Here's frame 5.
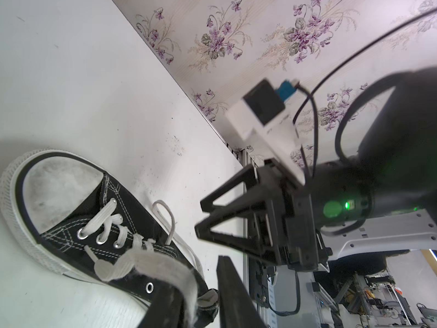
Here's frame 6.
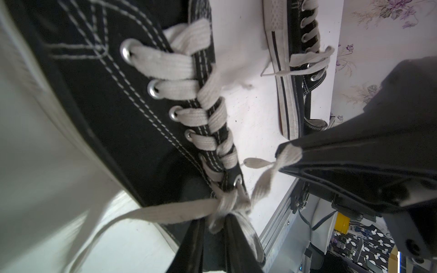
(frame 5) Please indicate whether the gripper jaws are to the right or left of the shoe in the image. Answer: right
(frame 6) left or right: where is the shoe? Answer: right
